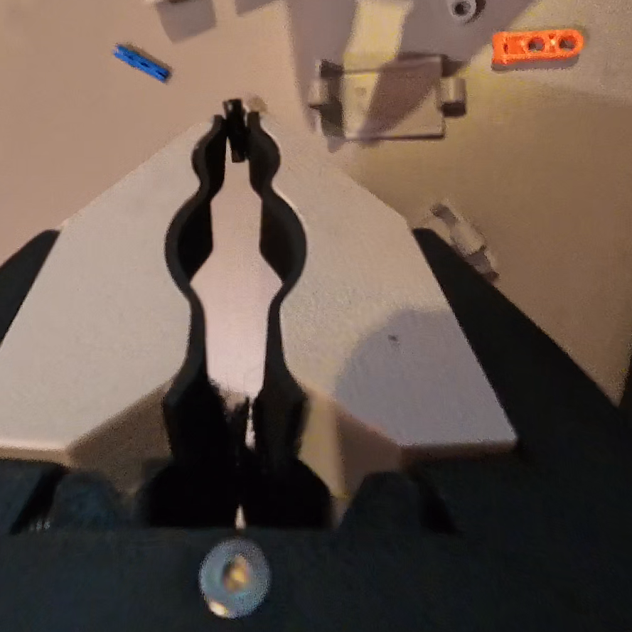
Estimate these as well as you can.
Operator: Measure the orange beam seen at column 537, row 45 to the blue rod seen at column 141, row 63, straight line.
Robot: roughly 13.3 cm
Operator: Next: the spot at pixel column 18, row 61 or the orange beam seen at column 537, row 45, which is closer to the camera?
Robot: the orange beam seen at column 537, row 45
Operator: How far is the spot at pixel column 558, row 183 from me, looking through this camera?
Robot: roughly 17.5 cm
